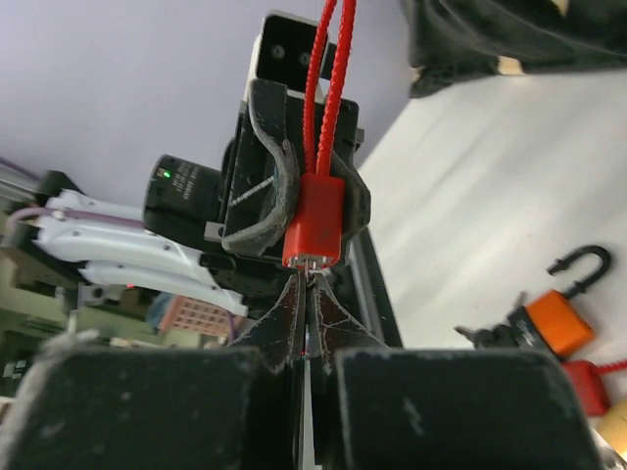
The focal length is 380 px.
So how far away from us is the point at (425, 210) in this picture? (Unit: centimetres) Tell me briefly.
Depth: 47.2 cm.
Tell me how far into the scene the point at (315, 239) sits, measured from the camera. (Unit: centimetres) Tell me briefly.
Roughly 13.2 cm.
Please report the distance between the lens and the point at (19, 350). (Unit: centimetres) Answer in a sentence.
Its depth is about 247.9 cm.
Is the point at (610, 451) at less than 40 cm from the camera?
yes
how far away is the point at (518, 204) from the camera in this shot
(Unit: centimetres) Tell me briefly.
Looks like 35.4 cm.
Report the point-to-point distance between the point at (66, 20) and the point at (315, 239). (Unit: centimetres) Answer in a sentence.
I get 60.6 cm.
